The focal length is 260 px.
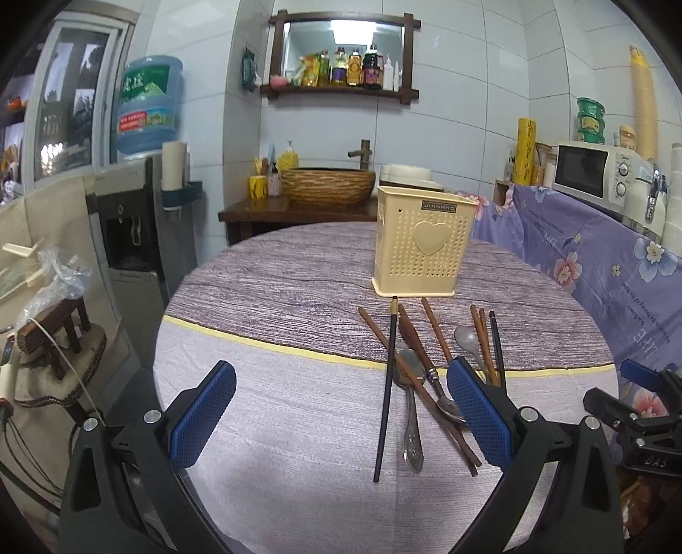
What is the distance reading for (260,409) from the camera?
20.4 centimetres

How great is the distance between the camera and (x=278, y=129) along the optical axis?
3.728ft

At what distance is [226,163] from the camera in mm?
891

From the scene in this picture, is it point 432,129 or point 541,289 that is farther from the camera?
point 432,129

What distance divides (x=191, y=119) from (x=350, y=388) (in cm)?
110.7

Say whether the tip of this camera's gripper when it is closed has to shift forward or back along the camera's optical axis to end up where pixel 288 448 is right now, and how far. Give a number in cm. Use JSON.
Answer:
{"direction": "forward", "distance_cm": 4.3}

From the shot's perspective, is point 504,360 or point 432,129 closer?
point 504,360

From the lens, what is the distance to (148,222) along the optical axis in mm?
688

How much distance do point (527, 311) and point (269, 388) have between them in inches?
16.11

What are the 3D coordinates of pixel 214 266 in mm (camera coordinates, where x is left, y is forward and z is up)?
(231, 437, 35)

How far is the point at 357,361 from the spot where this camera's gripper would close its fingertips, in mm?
145

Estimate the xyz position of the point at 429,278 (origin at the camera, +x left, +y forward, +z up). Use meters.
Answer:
(-0.132, 0.382, 0.011)

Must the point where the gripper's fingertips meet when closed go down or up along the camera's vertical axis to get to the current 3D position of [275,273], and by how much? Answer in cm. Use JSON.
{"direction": "up", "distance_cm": 5.6}

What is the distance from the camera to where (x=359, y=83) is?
3.100 ft

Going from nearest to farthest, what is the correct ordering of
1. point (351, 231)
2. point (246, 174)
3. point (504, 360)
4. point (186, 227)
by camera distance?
point (504, 360) < point (351, 231) < point (186, 227) < point (246, 174)

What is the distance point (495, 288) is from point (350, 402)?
36.3 cm

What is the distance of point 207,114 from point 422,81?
1.027 metres

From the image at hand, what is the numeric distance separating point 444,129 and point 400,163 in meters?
0.313

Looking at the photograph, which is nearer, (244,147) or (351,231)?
(351,231)

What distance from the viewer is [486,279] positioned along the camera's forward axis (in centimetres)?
46.1

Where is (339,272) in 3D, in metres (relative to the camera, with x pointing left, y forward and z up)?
(0.004, 0.454, 0.023)

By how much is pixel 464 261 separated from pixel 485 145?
1.034 meters

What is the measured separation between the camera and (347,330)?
12.34 inches

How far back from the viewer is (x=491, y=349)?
28.6 cm

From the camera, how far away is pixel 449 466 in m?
0.157

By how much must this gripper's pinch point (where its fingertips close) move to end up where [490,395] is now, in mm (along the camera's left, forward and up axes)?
(-52, -56, -3)

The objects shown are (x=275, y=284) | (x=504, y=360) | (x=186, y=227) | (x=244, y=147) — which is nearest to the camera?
(x=504, y=360)
